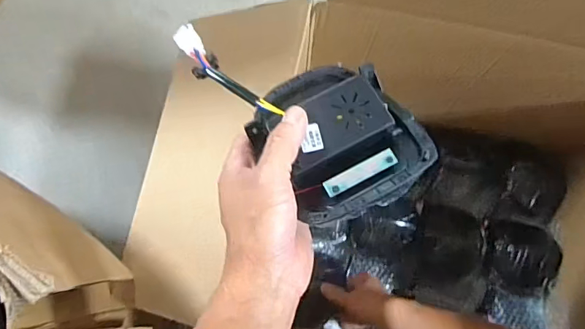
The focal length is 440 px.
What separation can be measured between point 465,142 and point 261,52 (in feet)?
1.477

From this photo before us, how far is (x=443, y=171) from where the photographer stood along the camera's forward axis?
81.4cm

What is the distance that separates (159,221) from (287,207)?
0.352m

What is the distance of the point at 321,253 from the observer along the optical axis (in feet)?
2.615

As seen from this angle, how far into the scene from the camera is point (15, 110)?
90.6 centimetres

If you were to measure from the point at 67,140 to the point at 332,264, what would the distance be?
587mm

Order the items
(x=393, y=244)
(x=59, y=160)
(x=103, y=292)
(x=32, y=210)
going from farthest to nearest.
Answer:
(x=59, y=160), (x=393, y=244), (x=103, y=292), (x=32, y=210)

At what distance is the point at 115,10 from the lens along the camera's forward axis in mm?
944

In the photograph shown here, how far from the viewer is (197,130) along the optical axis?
2.026 ft

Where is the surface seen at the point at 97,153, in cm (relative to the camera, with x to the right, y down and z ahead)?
(-40.1, -2.3, 89.6)

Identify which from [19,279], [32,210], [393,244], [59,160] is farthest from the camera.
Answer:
[59,160]

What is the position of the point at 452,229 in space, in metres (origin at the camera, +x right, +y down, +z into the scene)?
(0.280, 0.113, 0.762)

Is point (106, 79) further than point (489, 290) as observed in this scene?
Yes

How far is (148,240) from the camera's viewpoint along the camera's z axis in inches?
22.89

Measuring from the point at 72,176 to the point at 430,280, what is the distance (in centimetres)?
72.5

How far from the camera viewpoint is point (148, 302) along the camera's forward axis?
56.5cm

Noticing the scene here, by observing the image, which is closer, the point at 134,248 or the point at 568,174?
the point at 134,248

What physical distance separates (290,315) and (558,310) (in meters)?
0.651

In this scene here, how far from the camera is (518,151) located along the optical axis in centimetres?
79.2

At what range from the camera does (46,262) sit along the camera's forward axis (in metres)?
0.386

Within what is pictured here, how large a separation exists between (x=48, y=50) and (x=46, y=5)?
0.355ft

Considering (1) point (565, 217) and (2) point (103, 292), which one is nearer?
(2) point (103, 292)

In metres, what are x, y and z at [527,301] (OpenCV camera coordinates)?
(0.425, 0.247, 0.791)
